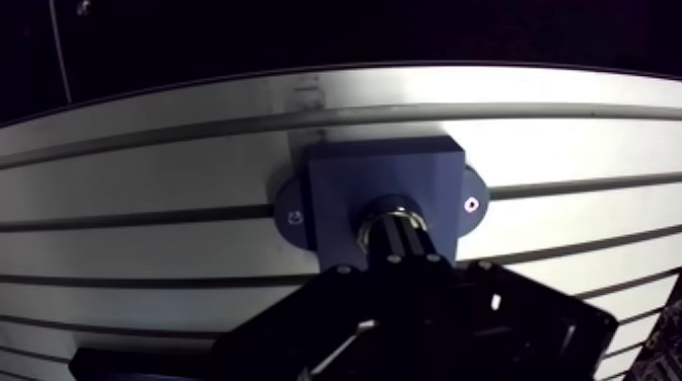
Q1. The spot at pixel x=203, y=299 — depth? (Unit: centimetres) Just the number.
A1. 24.6

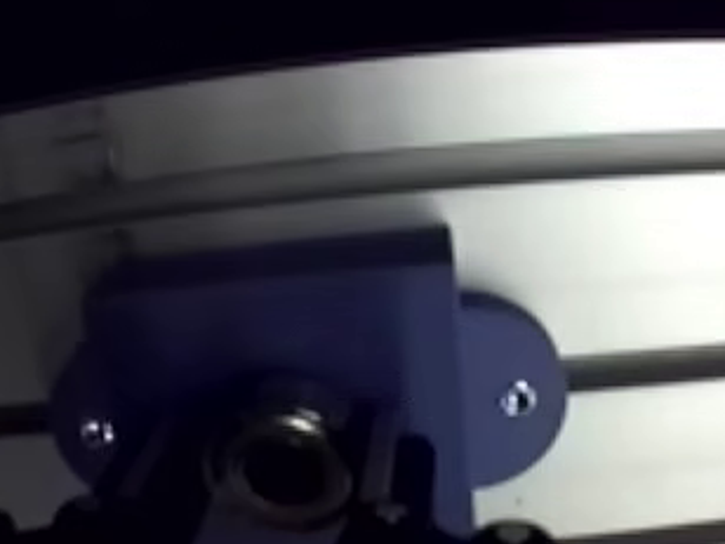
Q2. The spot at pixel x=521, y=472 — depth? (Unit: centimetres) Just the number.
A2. 19.6

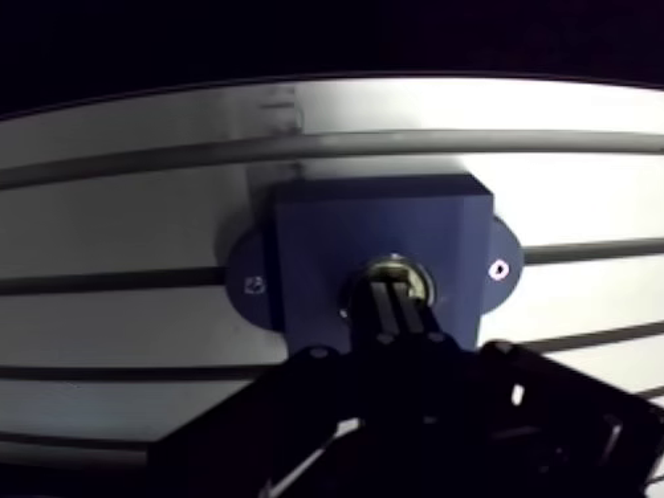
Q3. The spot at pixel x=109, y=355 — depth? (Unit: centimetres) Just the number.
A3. 21.2

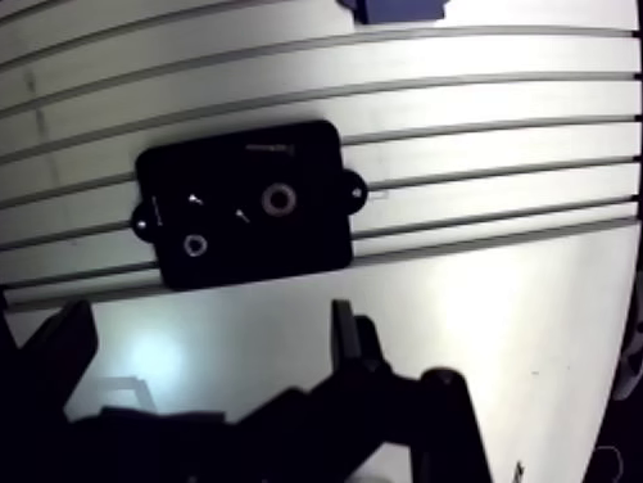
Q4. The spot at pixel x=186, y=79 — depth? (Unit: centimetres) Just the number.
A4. 44.5

